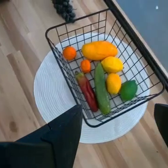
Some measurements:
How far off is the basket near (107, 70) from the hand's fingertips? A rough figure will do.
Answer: 15 inches
